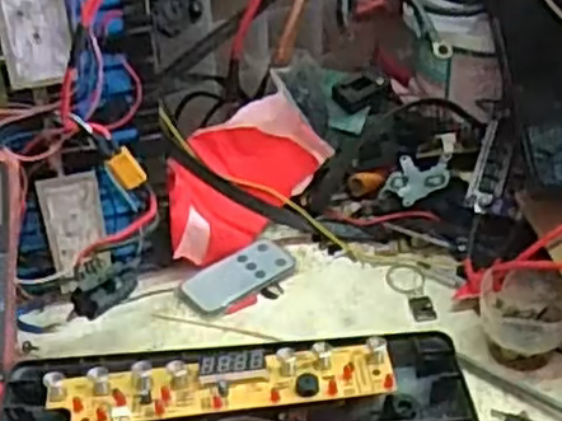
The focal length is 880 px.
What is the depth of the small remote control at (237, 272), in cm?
65.5
